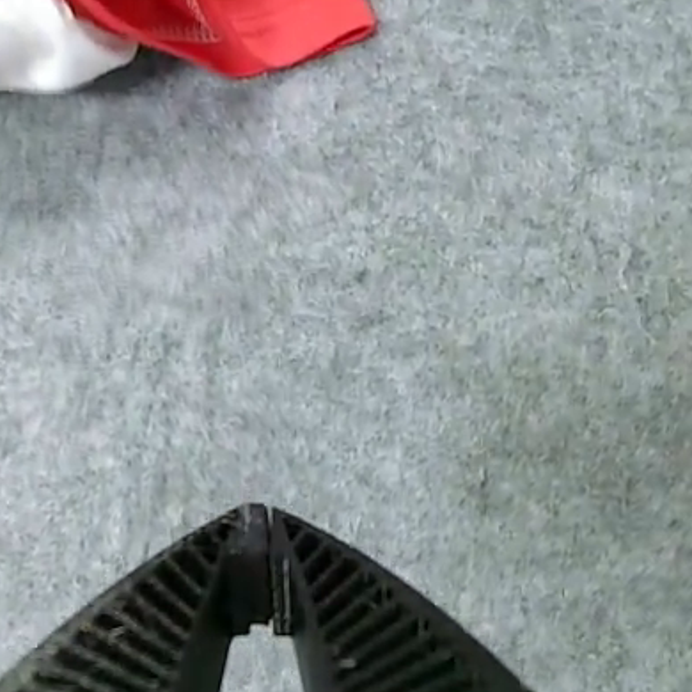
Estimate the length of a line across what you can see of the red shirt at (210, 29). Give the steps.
Real span: about 7.9 cm
Edge pixels: (102, 29), (375, 29)
Apparent span = 375 - 102 = 273 px
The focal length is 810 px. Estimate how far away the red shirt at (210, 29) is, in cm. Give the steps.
Depth = focal length * real span / apparent span = 810 * 7.9 / 273 = 23.4 cm
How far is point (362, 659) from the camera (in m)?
0.096
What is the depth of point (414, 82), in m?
0.239
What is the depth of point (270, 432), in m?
0.232
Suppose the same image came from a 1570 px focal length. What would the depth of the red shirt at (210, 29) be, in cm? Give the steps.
Depth = focal length * real span / apparent span = 1570 * 7.9 / 273 = 45.4 cm
